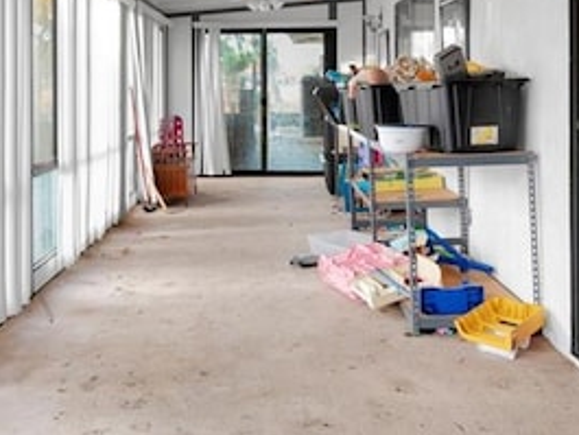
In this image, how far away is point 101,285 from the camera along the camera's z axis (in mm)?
4262

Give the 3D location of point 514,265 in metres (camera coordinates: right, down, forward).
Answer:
(1.25, 0.25, 3.96)

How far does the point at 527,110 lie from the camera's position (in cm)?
355

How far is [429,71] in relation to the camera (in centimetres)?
381

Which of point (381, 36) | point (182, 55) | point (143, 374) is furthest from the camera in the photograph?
point (182, 55)

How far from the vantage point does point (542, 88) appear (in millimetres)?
3329

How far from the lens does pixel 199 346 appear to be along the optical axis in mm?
3310

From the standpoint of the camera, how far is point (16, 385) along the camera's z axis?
282 cm

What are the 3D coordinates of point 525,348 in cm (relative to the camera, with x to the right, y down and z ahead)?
(108, 58, 335)

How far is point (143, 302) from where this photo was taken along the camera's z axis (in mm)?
3934

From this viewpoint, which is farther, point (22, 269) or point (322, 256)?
point (322, 256)

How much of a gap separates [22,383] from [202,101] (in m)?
6.64

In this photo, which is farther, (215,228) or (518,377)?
(215,228)

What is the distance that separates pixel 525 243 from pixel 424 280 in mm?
567

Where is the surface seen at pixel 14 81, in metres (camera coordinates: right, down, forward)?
(-1.46, -0.71, 3.41)

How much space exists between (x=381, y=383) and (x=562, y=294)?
992mm

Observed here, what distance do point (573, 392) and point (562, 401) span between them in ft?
0.36

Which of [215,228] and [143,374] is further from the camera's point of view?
[215,228]

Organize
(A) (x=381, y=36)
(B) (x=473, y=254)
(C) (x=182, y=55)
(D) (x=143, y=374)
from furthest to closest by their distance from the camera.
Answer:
(C) (x=182, y=55), (A) (x=381, y=36), (B) (x=473, y=254), (D) (x=143, y=374)

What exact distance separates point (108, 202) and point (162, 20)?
129 inches

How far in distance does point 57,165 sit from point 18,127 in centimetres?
89

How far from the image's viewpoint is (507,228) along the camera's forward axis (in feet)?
13.2

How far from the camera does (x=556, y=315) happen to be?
11.1 ft
